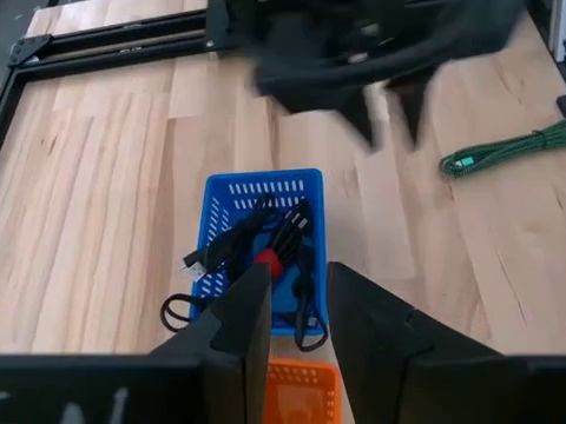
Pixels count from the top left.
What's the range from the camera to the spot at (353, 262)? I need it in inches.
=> 14.9 inches.
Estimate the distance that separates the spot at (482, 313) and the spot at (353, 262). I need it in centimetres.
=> Around 12.0 centimetres.
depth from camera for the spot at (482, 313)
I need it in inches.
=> Its depth is about 13.4 inches.
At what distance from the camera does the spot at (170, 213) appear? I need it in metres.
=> It's 0.431 metres away.
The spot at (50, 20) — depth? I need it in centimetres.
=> That's 63.9 centimetres.
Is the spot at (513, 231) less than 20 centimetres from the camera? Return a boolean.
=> false
